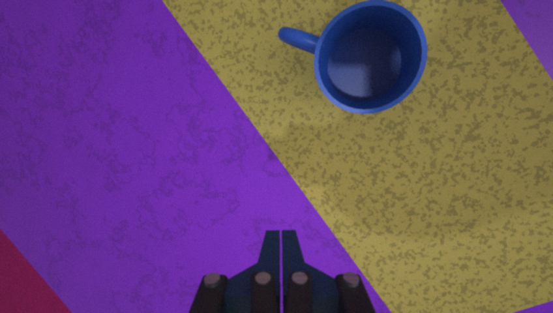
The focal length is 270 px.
The z-distance from the camera to the mug at (366, 55) is twenty-four centimetres.
The z-distance from the camera to point (81, 134) is thirty-five centimetres.
The z-distance from the camera to point (10, 217) is forty-three centimetres.
The z-distance from the camera to point (535, 131) is twenty-two centimetres.
The z-distance from the camera to point (378, 84) is twenty-four centimetres.
The z-distance from the camera to point (467, 28) is twenty-two centimetres.
Point (81, 296) is at a depth of forty-four centimetres.
